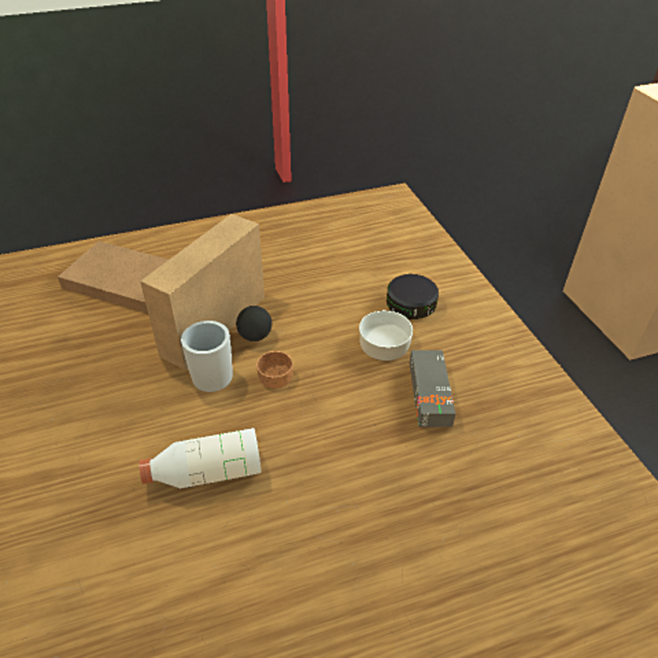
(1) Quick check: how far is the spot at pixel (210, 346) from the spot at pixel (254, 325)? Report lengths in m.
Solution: 0.074 meters
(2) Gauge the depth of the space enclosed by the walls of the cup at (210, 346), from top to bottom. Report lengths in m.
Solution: 0.075 meters
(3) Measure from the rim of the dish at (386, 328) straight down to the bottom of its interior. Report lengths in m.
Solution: 0.025 meters
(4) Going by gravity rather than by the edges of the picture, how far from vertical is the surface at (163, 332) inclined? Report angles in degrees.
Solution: 0 deg
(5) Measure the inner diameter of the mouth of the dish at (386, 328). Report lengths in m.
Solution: 0.081 meters
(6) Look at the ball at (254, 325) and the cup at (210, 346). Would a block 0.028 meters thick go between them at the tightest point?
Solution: Yes
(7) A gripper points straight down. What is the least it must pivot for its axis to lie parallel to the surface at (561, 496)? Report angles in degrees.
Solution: 90 deg
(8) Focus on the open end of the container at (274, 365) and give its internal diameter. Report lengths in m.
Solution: 0.050 meters
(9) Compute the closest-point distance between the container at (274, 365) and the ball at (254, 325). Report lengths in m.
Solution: 0.038 meters
